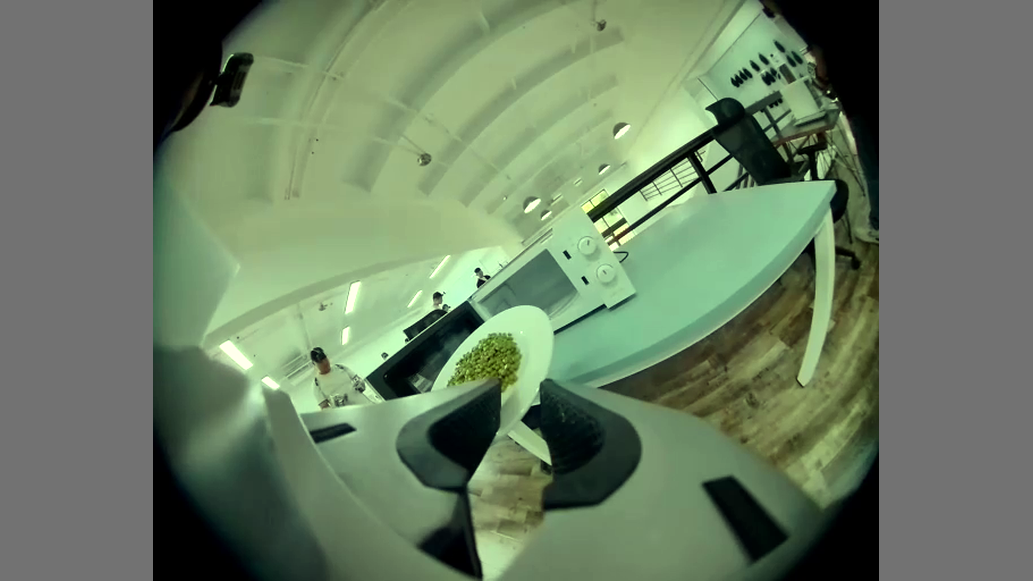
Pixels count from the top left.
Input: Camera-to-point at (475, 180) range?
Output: About 3.81m
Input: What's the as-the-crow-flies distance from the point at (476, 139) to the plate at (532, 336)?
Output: About 4.14m
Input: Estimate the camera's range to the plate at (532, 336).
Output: About 0.15m
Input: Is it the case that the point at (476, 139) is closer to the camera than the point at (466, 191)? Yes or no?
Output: Yes
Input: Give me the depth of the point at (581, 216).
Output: About 0.34m
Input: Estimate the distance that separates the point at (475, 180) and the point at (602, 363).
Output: About 4.77m
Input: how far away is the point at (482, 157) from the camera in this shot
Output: About 3.24m
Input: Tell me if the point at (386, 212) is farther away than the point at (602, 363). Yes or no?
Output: Yes
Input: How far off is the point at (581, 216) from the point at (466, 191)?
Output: About 4.62m
